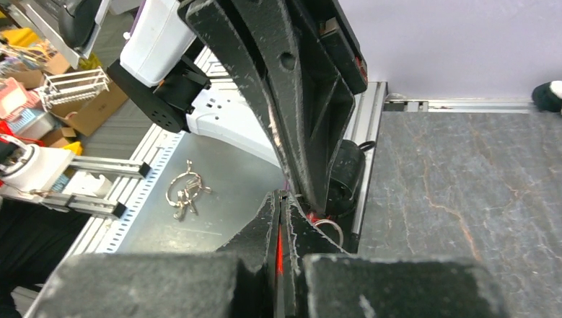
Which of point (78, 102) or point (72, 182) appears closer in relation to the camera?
point (72, 182)

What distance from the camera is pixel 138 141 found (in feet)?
7.027

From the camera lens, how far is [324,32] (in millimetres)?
168

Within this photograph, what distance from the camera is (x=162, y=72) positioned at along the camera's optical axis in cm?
39.0

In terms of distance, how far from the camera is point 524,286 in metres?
0.395

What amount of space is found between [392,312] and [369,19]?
0.639 m

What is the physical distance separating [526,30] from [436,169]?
0.272 meters

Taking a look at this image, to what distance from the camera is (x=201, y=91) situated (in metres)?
0.458

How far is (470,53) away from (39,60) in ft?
9.442

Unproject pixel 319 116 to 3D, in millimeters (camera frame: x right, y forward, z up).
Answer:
(21, 175, 24)

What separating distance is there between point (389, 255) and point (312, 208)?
1.171 ft

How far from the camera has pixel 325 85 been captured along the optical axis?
0.185 meters

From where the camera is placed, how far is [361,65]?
0.626 ft

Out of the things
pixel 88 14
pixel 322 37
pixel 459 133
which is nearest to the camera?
pixel 322 37

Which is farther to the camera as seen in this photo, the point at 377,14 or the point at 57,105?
the point at 57,105

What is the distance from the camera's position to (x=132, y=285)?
3.2 cm

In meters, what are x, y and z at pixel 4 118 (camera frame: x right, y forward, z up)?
(-1.865, 2.111, 0.273)

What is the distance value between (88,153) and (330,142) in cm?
250.1

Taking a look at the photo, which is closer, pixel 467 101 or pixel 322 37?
pixel 322 37

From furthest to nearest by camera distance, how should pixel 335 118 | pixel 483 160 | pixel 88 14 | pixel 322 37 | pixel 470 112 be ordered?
pixel 470 112 > pixel 483 160 > pixel 88 14 > pixel 335 118 > pixel 322 37

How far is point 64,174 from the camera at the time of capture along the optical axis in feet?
2.707

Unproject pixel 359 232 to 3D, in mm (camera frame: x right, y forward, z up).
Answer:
(128, 502, -119)

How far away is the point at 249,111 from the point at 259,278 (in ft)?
1.358
